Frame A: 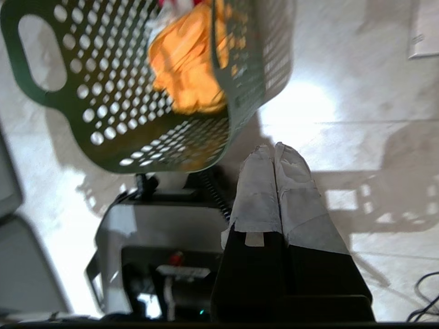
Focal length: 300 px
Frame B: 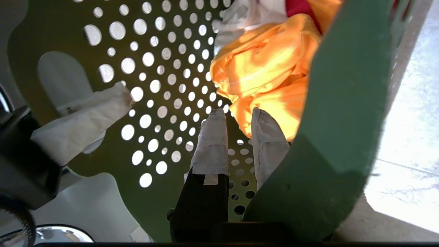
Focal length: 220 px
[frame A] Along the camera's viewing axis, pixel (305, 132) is 66.2 cm out.
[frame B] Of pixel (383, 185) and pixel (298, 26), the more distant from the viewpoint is pixel (383, 185).
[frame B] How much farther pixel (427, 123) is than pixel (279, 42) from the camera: 9.4 cm.
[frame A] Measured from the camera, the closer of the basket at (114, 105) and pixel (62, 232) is the basket at (114, 105).
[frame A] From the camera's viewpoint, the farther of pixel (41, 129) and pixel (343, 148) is pixel (41, 129).
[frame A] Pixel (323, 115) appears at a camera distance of 63.6 cm.
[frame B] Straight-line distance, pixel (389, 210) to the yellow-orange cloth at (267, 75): 35.7 cm.
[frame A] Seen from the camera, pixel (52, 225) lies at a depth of 105.6 cm.
